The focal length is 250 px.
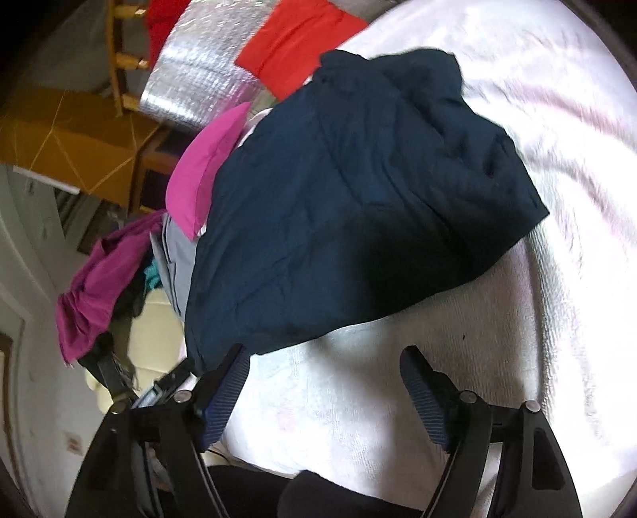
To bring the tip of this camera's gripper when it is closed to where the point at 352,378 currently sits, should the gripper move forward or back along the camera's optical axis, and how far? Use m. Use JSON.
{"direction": "forward", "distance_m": 0.022}

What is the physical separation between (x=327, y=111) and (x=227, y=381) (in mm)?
196

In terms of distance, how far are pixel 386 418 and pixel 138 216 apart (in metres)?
1.401

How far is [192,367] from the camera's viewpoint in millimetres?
298

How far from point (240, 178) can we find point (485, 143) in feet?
0.891

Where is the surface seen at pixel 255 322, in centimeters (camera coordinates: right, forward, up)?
(-5.3, 18.6, -3.4)

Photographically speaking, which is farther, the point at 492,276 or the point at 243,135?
the point at 243,135

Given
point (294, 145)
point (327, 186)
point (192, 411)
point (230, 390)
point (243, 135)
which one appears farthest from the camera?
point (243, 135)

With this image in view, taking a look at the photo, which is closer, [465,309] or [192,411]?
[192,411]

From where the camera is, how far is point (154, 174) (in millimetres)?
832

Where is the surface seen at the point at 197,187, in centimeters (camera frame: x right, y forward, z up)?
(-33.0, 55.2, 24.4)

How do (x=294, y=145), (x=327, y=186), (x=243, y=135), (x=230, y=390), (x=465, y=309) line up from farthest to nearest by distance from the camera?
(x=243, y=135) → (x=294, y=145) → (x=327, y=186) → (x=465, y=309) → (x=230, y=390)

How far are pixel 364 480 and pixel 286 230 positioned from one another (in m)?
0.181

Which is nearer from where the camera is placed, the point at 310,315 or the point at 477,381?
the point at 477,381

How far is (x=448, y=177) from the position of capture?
3.51 inches

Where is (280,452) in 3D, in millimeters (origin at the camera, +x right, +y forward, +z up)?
(-41, 193, -170)

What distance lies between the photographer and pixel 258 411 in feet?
0.752

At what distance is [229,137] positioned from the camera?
1.756ft

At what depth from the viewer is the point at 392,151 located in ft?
0.361

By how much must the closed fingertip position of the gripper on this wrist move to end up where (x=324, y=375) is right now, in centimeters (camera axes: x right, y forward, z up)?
(0.0, 4.1, -3.4)

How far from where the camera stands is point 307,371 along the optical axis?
7.27 inches

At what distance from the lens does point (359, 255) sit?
0.128 meters

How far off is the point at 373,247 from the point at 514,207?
7.3 cm

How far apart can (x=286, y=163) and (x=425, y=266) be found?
0.473 feet

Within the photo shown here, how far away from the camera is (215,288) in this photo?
0.226 m

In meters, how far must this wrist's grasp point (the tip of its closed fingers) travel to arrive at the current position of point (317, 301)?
0.032

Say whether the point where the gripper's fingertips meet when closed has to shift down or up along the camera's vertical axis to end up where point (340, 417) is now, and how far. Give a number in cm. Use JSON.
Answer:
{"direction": "down", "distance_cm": 5.9}
